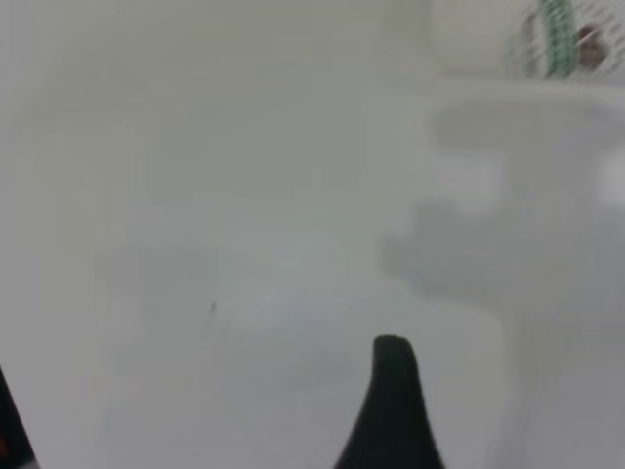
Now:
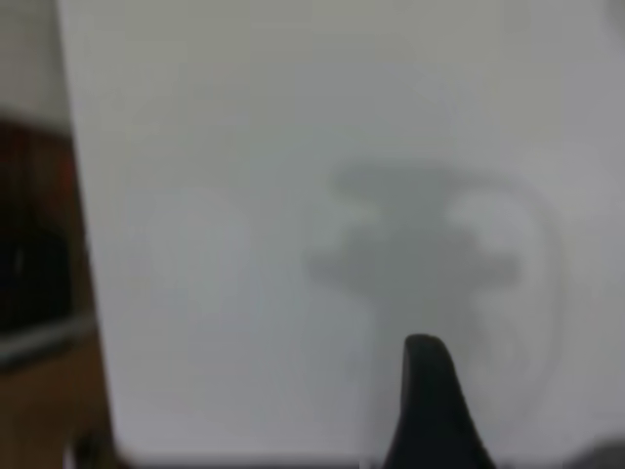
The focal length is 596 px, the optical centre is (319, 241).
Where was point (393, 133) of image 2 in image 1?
[278, 179]
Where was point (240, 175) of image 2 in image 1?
[127, 269]
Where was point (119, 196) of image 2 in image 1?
[14, 321]
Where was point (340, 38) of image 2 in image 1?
[188, 81]
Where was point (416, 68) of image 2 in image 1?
[282, 94]
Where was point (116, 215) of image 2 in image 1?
[17, 343]
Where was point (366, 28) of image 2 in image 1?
[213, 61]
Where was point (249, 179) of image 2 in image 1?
[137, 271]
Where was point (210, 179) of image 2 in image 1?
[97, 281]
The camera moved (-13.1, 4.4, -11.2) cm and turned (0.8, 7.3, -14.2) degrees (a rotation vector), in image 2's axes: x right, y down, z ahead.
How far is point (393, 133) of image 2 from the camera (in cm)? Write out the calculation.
Match in image 1: (278, 179)
Lens distortion: small
Corrected for the turn = (278, 179) rotated by (-0.8, -7.3, 14.2) degrees = (217, 169)
Disparity in x = 217 - 393 = -176 px
Pixels from centre = 217 - 319 = -102 px
Depth = (focal length × move right - pixels from centre × move ahead) / disparity = (596 × (-13.1) - (-102) × (-11.2)) / (-176) = (-7807.6 - 1142.4) / (-176) = -8950 / (-176) = 50.9 cm
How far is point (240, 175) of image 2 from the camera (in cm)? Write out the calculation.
Match in image 1: (127, 269)
Lens distortion: small
Corrected for the turn = (127, 269) rotated by (-0.8, -7.3, 14.2) degrees = (38, 219)
Disparity in x = 38 - 240 = -202 px
Pixels from centre = 38 - 319 = -281 px
Depth = (focal length × move right - pixels from centre × move ahead) / disparity = (596 × (-13.1) - (-281) × (-11.2)) / (-202) = (-7807.6 - 3147.2) / (-202) = -10954.8 / (-202) = 54.2 cm
